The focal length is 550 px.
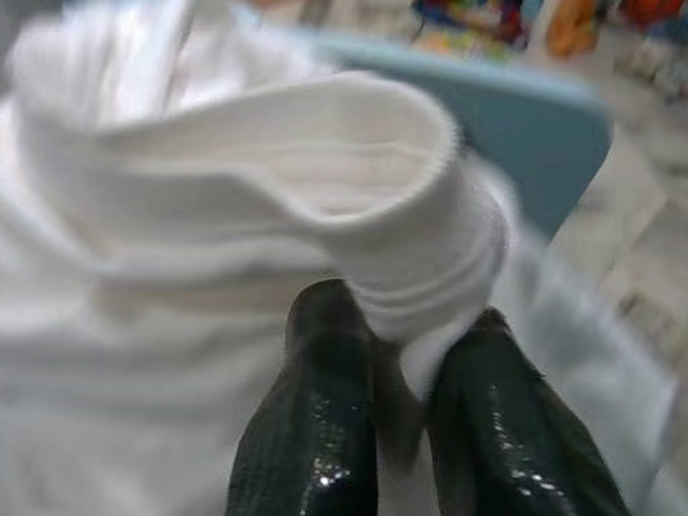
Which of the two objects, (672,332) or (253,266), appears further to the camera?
(672,332)

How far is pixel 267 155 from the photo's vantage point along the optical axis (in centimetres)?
8.9

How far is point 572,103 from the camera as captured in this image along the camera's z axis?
1.091ft

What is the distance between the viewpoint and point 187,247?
9.7cm

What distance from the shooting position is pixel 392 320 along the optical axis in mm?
69

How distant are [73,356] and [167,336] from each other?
1.01 inches

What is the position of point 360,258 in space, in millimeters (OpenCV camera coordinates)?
(2, 0, 68)

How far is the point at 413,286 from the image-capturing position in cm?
6.7

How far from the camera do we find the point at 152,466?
0.383 ft

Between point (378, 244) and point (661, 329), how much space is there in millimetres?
1112

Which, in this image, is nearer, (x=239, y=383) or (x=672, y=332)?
(x=239, y=383)

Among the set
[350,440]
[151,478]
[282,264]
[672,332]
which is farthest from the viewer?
[672,332]

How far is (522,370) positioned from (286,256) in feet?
0.129

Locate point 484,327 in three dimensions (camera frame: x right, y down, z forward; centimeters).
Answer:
(1.7, 0.8, 6.7)

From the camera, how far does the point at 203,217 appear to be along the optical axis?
0.092 meters

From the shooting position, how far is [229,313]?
0.100 metres

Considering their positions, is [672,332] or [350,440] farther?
[672,332]

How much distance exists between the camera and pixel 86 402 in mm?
121

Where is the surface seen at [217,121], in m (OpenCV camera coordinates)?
(-0.021, -0.022, 0.090)

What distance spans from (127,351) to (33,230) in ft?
0.108

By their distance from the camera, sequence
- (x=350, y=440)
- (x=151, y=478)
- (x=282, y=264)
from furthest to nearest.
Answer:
(x=151, y=478), (x=282, y=264), (x=350, y=440)

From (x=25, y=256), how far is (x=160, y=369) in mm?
40

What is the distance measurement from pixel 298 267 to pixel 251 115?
26 mm
